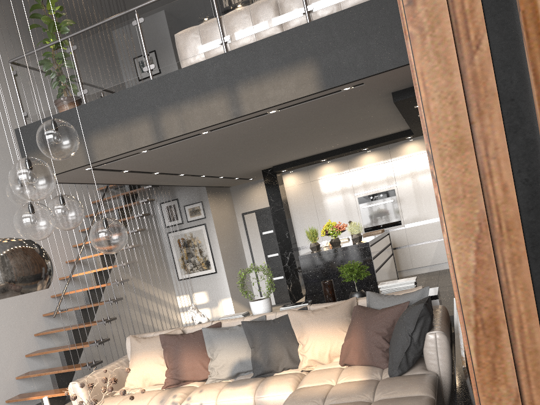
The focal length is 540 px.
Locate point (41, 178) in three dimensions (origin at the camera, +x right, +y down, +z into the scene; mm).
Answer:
(-1209, -121, 2881)

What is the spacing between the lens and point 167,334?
486cm

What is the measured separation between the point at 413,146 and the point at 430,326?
6156 millimetres

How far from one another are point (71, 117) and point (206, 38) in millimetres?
1679

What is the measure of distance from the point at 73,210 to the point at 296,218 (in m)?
6.72

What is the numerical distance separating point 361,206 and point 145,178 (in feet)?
12.9

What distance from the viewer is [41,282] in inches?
76.8

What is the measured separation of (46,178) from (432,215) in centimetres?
748

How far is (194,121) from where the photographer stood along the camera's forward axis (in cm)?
539

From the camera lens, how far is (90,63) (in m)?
5.84

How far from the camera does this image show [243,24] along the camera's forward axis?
5297mm

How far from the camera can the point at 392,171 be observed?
9.44 metres

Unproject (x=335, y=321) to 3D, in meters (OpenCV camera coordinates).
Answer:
(0.53, 0.96, 4.26)

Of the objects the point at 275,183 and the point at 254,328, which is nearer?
the point at 254,328

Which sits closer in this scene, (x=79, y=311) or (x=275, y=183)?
(x=79, y=311)

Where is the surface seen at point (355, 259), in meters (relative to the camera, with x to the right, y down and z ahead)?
(1.04, 0.70, 6.49)

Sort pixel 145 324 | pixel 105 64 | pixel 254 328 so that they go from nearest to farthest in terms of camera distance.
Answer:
pixel 254 328
pixel 105 64
pixel 145 324

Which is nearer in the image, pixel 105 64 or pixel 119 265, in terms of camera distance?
pixel 105 64

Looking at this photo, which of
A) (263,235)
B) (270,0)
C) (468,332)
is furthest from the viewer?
(263,235)

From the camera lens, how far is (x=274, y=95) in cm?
513

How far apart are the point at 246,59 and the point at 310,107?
826 mm

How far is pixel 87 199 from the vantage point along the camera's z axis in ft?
29.0

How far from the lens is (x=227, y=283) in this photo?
10.3 m
